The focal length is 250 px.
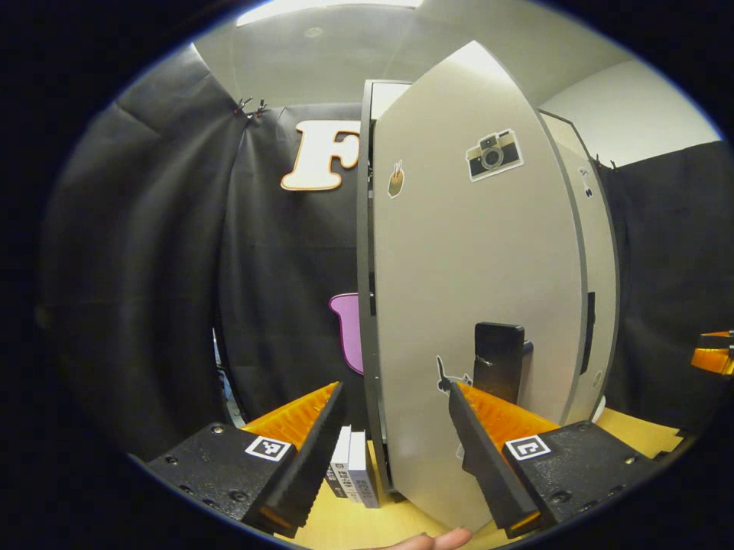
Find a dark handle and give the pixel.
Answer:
(498, 359)

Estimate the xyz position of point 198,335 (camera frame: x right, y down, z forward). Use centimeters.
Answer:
(-40.3, 15.5, 45.8)

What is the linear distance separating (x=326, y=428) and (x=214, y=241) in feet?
1.98

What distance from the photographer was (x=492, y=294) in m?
0.15

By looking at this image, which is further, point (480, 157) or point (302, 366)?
point (302, 366)

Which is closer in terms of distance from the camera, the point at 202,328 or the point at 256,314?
the point at 202,328

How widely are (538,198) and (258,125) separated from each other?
2.860 ft

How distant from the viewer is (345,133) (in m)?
0.63

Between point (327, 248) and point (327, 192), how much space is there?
6.91 inches

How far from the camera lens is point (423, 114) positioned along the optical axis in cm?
21.9

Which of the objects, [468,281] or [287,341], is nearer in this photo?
[468,281]

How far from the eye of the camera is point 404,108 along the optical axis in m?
0.25

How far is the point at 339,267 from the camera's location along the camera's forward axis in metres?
0.63

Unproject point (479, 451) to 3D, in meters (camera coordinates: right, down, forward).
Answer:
(0.042, 0.081, 0.066)

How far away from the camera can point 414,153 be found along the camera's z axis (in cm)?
23.4

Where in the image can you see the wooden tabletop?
(362, 527)

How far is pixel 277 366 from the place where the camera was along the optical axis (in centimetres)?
60.5

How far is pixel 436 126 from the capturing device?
0.20 metres

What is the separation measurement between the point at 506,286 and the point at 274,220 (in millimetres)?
618
